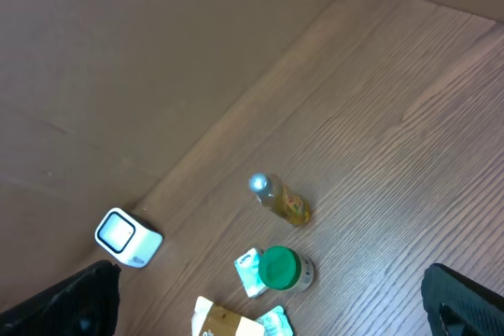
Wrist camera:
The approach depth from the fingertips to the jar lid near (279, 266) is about twenty-nine centimetres.
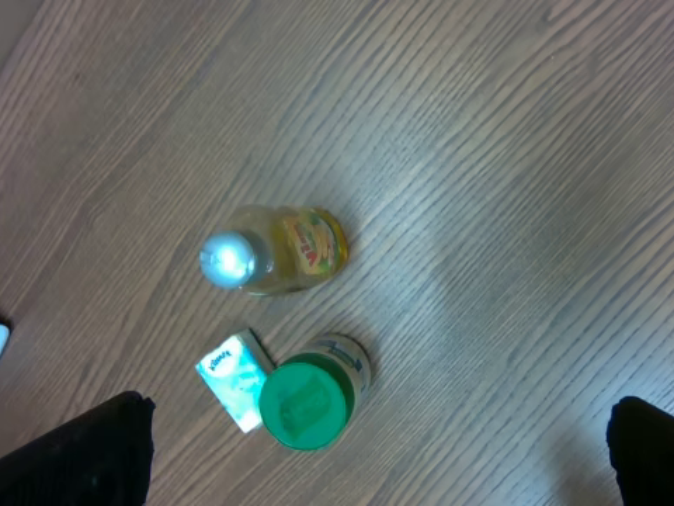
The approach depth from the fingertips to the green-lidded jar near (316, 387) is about eighteen centimetres.
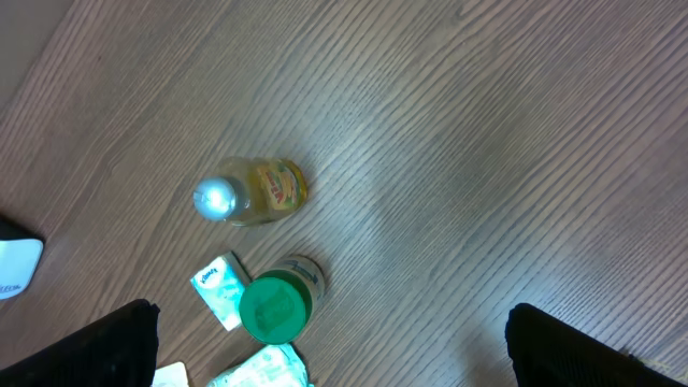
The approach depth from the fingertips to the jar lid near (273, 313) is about eighteen centimetres.
